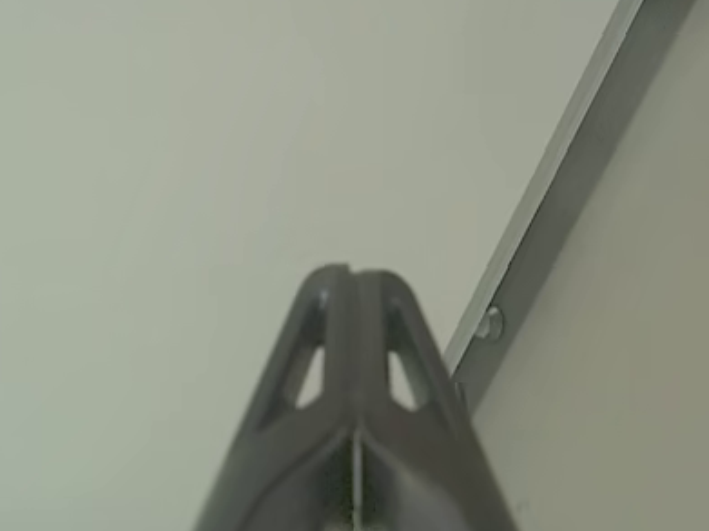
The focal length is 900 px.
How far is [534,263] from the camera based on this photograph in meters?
0.836

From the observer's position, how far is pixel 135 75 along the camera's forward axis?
0.650 metres

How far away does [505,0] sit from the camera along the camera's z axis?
2.275 feet

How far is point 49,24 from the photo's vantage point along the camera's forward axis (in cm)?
61.9
